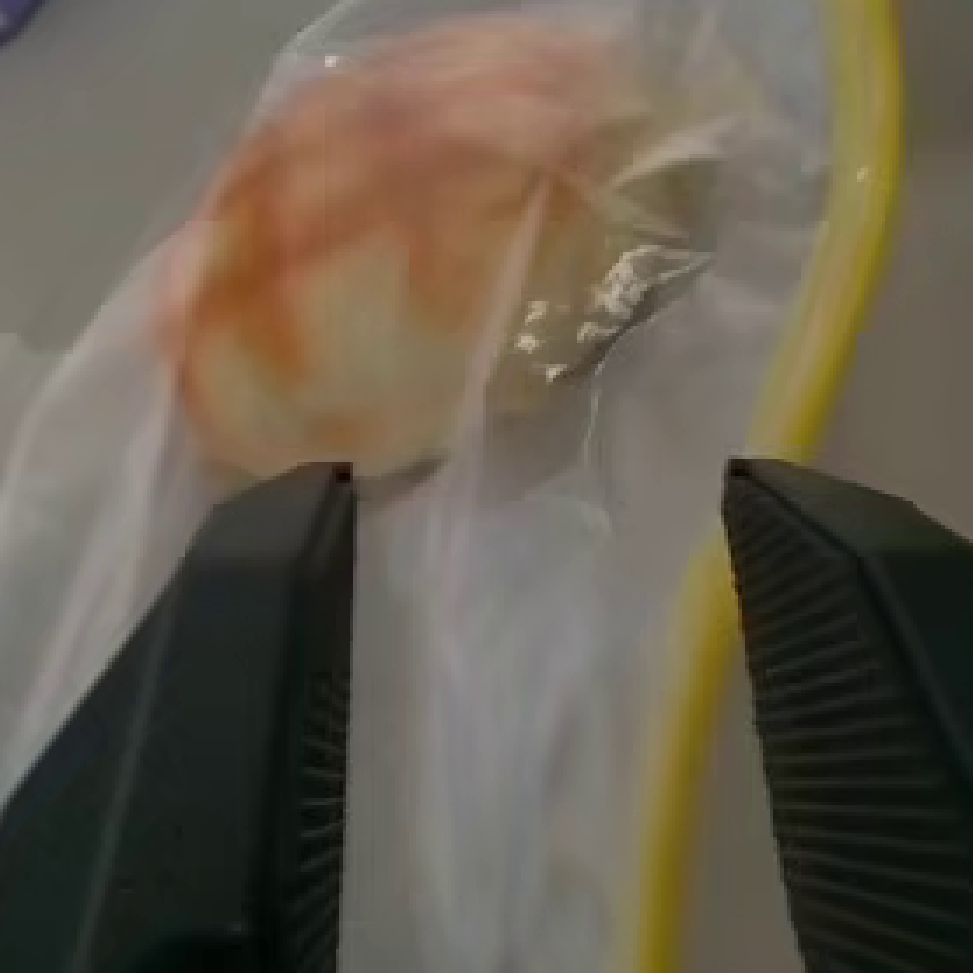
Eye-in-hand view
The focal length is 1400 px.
(1) the orange snack how wide
Round it. Write numbers in words.
Solution: nine centimetres
(2) Estimate the camera's range to the orange snack. Round it. Write numbers in words.
Solution: twenty-one centimetres
